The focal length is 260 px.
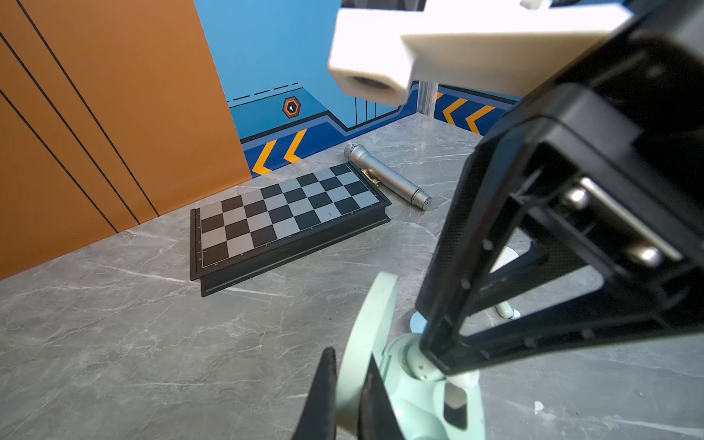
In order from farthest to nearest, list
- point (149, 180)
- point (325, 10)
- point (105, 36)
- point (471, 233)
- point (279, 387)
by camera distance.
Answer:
point (325, 10) > point (149, 180) > point (105, 36) > point (279, 387) > point (471, 233)

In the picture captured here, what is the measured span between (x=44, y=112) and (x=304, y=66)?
1.432 ft

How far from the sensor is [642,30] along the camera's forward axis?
0.054 m

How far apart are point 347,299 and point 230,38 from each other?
47.6 cm

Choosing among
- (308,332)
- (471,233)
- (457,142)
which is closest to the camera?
(471,233)

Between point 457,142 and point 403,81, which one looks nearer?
point 403,81

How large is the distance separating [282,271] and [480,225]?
13.87 inches

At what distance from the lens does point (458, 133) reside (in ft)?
2.263

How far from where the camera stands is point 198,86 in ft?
1.515

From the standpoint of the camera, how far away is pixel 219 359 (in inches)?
11.98

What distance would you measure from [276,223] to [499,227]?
0.374 metres

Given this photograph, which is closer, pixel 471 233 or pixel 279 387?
pixel 471 233

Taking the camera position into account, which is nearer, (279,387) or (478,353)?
(478,353)

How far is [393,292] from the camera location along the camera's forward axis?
0.102 metres

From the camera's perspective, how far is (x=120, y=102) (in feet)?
1.340

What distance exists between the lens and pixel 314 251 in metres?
0.414

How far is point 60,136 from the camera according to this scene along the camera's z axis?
1.267 ft

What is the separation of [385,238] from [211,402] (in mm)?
301

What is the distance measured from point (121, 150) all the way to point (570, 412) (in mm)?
706

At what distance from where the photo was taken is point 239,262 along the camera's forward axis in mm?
364

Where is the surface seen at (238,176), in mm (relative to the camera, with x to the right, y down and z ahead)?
(-265, -95, 589)

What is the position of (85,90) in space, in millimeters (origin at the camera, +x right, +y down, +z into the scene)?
(-408, -185, 379)

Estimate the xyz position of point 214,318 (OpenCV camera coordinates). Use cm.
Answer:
(-18.5, 12.3, 34.2)
